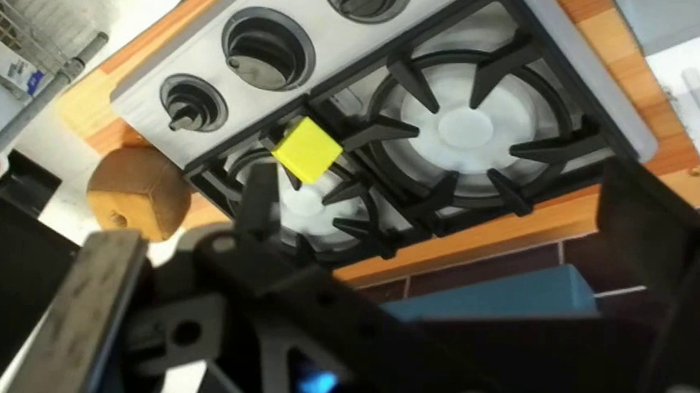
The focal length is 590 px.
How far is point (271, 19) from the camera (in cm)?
33.5
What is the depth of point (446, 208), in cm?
38.5
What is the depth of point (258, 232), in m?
0.118
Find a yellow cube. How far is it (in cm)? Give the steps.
Pixel: (307, 151)
Opposite edges: (287, 134), (327, 169)
Span in the image = √((327 - 287)² + (169 - 134)²) = 53 px
Real span ≈ 3.1 cm
Depth = focal length × real span / span in the image = 590 × 3.1 / 53 = 34.5 cm
